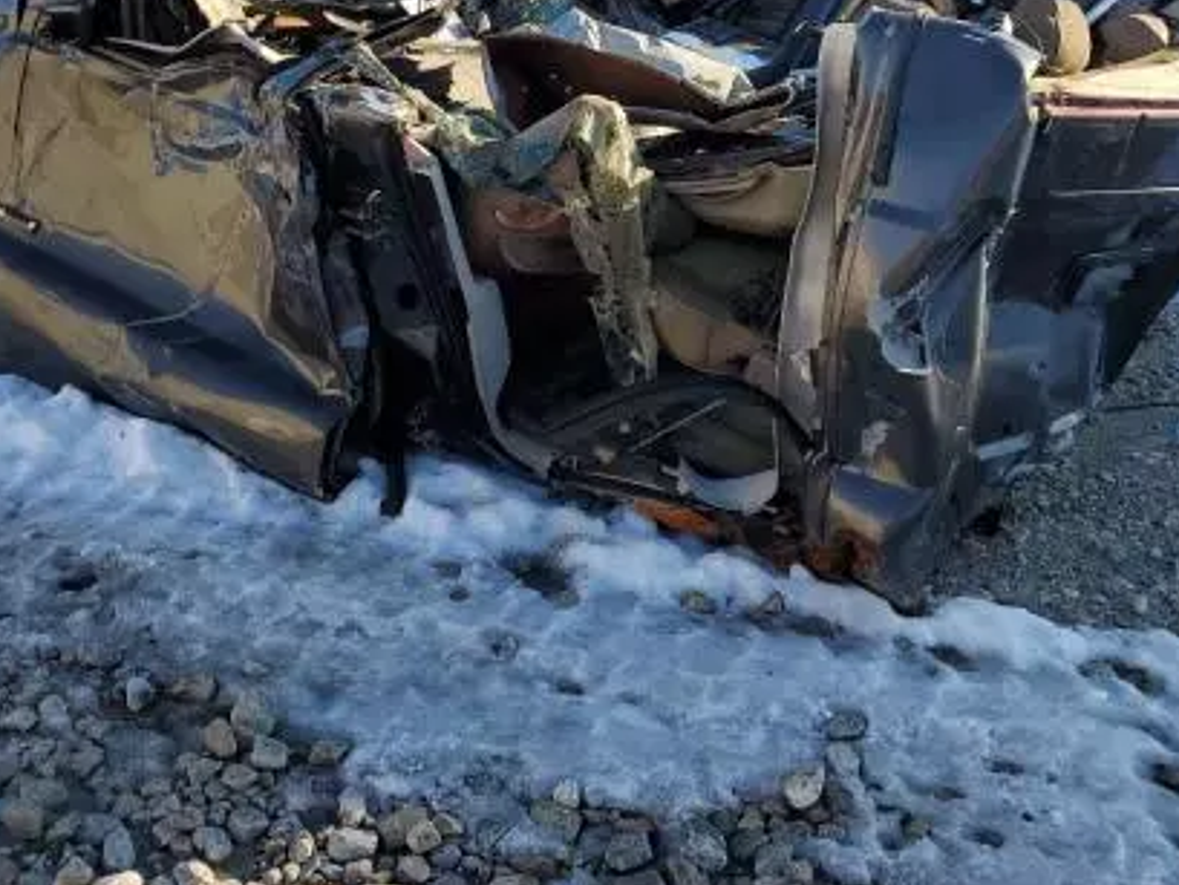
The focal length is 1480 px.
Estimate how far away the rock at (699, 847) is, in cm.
238.1
